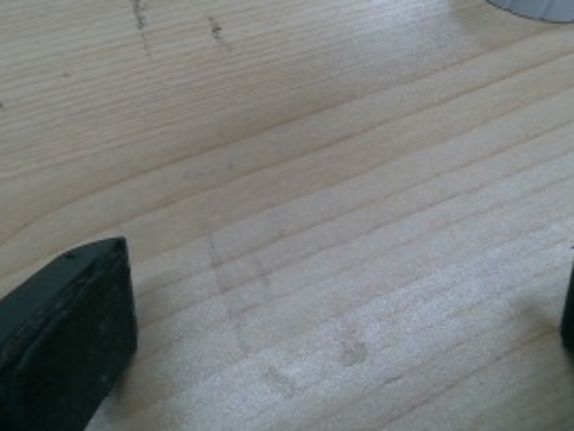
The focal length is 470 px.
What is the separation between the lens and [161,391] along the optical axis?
94 mm

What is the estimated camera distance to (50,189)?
0.12 metres

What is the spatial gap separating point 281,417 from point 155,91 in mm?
92

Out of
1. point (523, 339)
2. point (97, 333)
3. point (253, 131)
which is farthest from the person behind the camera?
point (253, 131)

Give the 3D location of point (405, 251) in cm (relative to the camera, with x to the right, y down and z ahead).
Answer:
(2.7, 0.8, 10.6)

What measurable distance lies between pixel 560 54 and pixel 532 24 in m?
0.01

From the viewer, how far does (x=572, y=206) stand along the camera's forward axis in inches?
4.33

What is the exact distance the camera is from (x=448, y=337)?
0.10 meters

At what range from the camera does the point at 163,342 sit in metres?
0.10

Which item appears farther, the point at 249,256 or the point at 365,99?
the point at 365,99

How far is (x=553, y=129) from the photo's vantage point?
12.1 centimetres

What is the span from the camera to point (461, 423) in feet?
0.29

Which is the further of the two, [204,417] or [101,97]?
[101,97]

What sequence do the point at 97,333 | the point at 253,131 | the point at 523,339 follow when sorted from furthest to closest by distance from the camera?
the point at 253,131 → the point at 523,339 → the point at 97,333

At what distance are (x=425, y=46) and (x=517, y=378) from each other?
95 millimetres

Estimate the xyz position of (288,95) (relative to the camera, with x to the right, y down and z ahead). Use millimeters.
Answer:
(0, -33, 130)

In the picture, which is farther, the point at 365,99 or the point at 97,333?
the point at 365,99

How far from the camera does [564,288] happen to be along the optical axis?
10.0cm

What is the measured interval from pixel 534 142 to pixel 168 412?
109mm

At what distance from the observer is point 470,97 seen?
0.417 ft

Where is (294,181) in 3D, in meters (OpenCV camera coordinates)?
(0.002, -0.008, 0.117)

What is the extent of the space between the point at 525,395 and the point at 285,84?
0.10m

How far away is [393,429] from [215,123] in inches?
3.39
